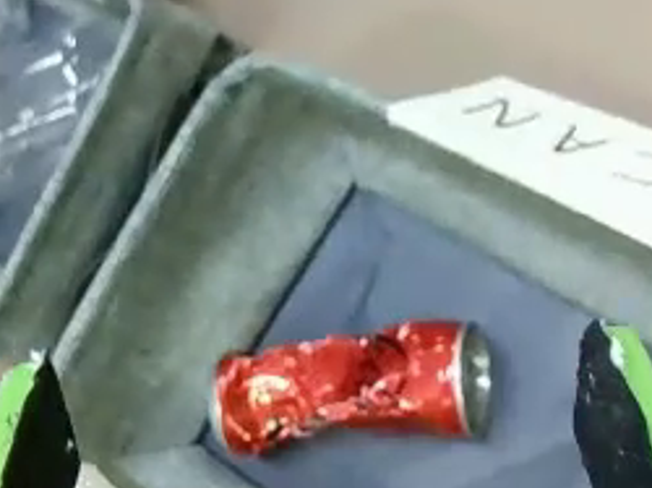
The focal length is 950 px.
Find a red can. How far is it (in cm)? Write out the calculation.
Position in the image: (350, 390)
Opposite edges: (215, 399), (488, 375)
Size in pixels = sqrt((488 - 215)^2 + (399 - 375)^2) = 274 px
True size: about 12.8 cm
Distance = focal length * true size / size in pixels = 950 * 12.8 / 274 = 44.4 cm
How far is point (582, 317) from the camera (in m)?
0.42
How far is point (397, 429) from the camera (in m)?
0.42
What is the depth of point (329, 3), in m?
0.54
